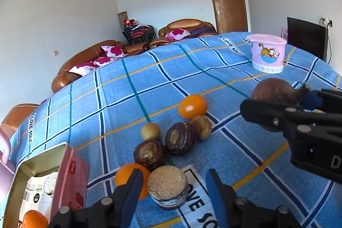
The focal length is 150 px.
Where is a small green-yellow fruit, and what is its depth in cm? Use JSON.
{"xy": [150, 132], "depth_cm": 18.1}
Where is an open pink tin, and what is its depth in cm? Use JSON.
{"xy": [64, 182], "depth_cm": 12.0}
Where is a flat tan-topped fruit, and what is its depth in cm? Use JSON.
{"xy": [167, 190], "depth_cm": 11.0}
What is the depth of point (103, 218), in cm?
5.9
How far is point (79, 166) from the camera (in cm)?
15.6
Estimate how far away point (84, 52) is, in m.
2.10
